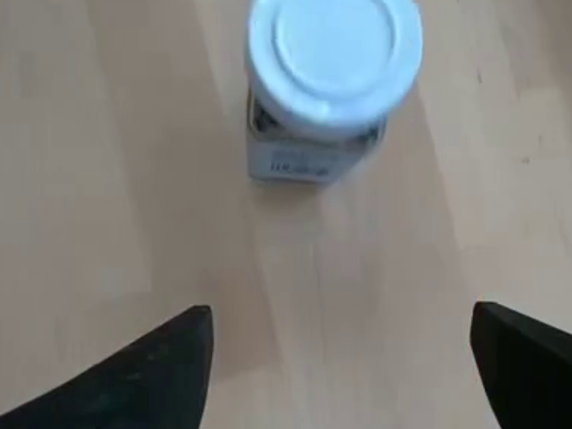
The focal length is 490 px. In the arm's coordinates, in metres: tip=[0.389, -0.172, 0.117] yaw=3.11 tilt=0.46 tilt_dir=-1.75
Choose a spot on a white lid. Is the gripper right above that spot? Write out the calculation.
White lid: at (333, 53)
Spot straight below the gripper: (297, 317)
Offset right in the image: about 0.000 m
Offset up in the image: about 0.066 m
Image right, in the arm's axes = (cos(yaw), sin(yaw)) = (cos(3.11), sin(3.11)) = (-1.000, 0.032)
Image up, in the arm's axes = (-sin(yaw), cos(yaw)) = (-0.032, -1.000)
Move = offset right * image right + offset up * image up = 0.000 * (-1.000, 0.032) + 0.066 * (-0.032, -1.000) = (-0.002, -0.066) m
Target = tip + move = (0.389, -0.172) + (-0.002, -0.066) = (0.387, -0.238) m
Length of the move = sqrt((-0.002)^2 + (-0.066)^2) = 0.066 m
Lined up (within 0.02 m)? 0.066 >= 0.02, so no
